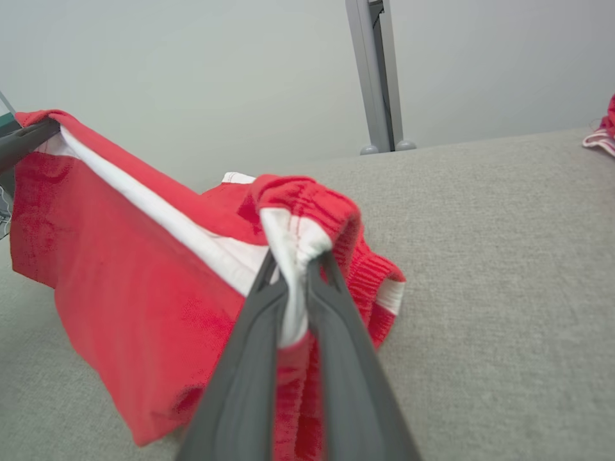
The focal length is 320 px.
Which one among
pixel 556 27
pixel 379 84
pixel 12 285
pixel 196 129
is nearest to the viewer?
pixel 12 285

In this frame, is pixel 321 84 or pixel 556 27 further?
pixel 321 84

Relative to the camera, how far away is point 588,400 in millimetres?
121

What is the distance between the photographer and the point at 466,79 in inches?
20.36

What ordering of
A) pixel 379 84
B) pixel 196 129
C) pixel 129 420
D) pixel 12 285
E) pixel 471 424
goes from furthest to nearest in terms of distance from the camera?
1. pixel 196 129
2. pixel 379 84
3. pixel 12 285
4. pixel 129 420
5. pixel 471 424

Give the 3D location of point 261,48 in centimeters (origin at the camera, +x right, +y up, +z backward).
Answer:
(-8.7, 34.1, -57.4)

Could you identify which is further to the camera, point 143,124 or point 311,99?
point 143,124

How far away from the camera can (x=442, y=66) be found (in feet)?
1.686

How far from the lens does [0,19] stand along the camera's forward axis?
0.685 metres

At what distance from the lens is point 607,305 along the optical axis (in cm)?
14.6

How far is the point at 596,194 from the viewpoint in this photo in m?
0.205

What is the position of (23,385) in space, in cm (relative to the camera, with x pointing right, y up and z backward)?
(-19.7, -10.8, -20.8)

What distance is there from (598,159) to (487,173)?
8.1 cm

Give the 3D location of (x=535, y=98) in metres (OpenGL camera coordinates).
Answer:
(0.374, 0.217, -0.506)

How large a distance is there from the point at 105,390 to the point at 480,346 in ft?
0.690

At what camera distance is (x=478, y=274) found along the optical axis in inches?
7.03

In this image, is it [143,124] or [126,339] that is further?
[143,124]

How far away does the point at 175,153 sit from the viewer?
2.625 ft

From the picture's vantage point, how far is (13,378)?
0.707ft

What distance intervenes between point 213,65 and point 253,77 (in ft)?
0.285

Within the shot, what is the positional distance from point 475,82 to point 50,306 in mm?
647

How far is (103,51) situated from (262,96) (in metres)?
0.382

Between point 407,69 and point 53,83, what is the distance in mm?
860
